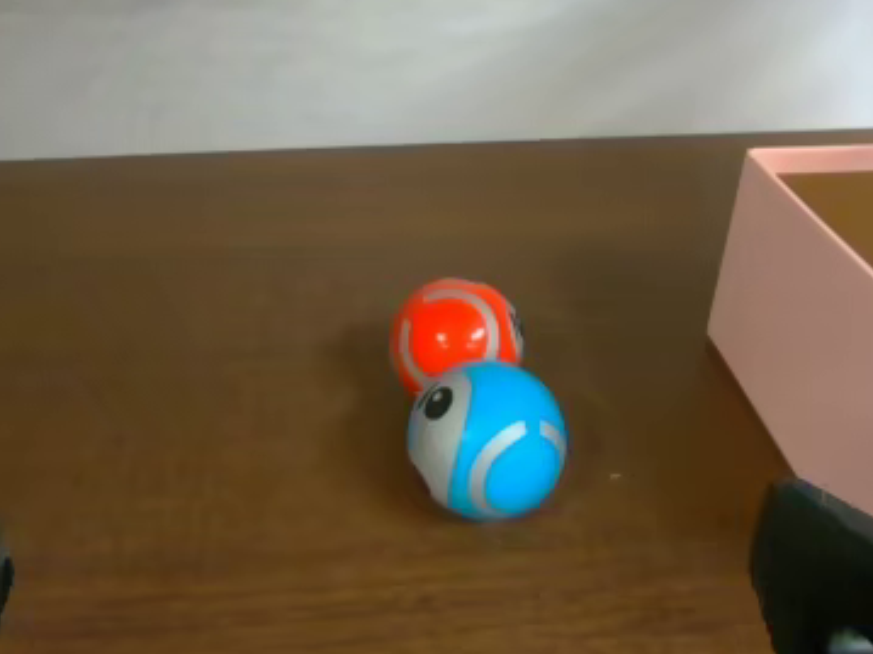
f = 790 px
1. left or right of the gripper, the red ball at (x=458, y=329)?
From what I can see, right.
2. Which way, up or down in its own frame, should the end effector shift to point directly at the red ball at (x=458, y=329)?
Move down.
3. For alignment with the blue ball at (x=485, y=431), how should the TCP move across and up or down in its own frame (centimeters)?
It's 3.5 centimeters right and 10.7 centimeters down.
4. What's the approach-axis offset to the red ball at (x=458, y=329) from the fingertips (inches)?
8.2 inches forward.
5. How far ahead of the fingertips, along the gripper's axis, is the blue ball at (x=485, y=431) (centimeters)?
Approximately 14.8 centimeters.
